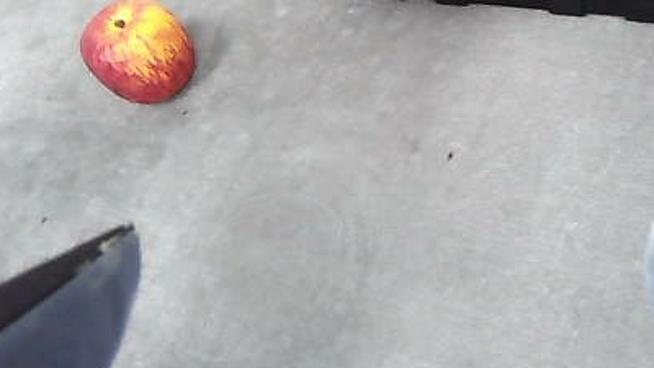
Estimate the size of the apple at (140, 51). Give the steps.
Physical size ≈ 7.6 cm
Edge pixels: (101, 12), (178, 89)
Size in pixels = √((178 - 101)² + (89 - 12)²) = 109 px
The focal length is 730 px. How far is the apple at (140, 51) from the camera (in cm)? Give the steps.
Distance from the camera = focal length · physical size / size in pixels = 730 · 7.6 / 109 = 50.9 cm
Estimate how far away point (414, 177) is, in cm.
44.0
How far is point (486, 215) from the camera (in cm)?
41.1
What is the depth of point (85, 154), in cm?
54.6
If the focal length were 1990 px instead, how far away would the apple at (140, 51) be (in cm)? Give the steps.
Distance from the camera = focal length · physical size / size in pixels = 1990 · 7.6 / 109 = 138.8 cm
